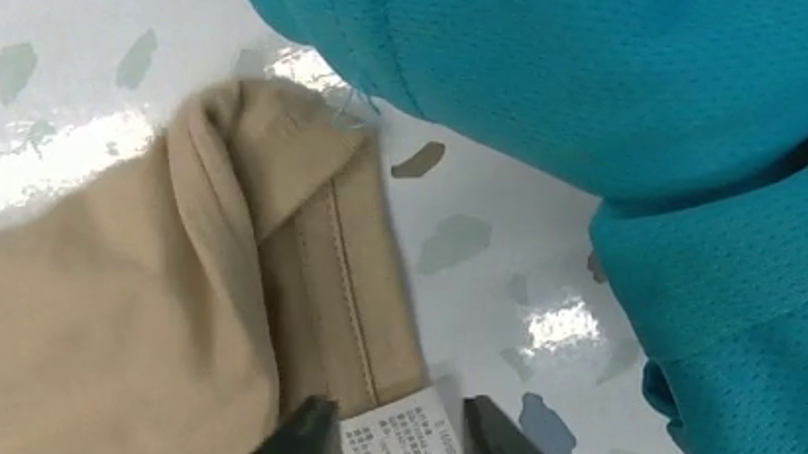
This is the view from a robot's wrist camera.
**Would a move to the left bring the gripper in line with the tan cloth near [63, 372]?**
yes

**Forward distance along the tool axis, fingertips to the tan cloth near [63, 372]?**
~1.5 in

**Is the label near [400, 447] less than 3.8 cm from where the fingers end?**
no

